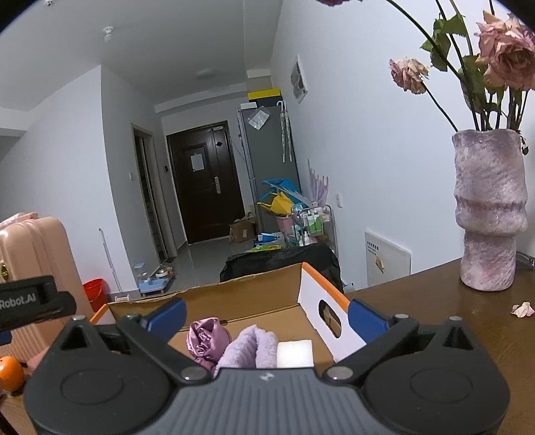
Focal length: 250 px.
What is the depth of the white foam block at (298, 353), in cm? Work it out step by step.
Physical size ~ 3.1 cm
Edge pixels: (276, 355), (313, 353)
Size in pixels = sqrt((313 - 276)**2 + (355 - 353)**2) = 37 px
Depth = focal length * physical size / size in pixels = 250 * 3.1 / 37 = 20.9 cm
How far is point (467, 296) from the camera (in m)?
0.28
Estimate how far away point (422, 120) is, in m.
0.62
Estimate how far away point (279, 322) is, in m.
0.35
